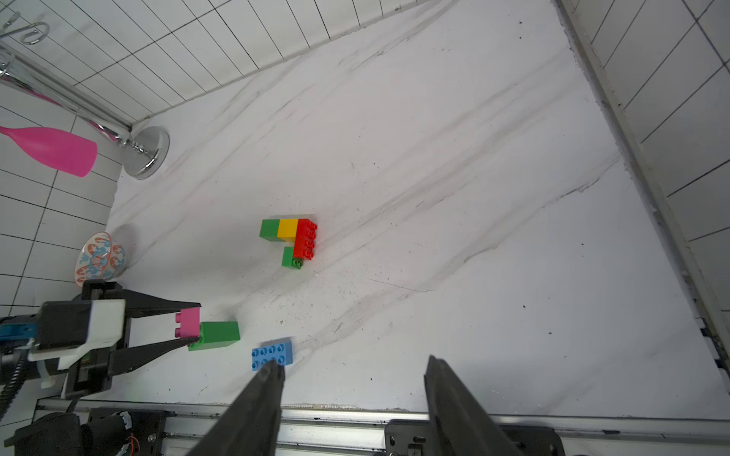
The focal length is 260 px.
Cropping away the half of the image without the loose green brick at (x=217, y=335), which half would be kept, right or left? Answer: left
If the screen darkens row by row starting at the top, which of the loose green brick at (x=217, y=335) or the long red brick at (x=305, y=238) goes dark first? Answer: the long red brick
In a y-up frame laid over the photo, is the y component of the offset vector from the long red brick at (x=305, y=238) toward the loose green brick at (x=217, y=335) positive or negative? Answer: negative
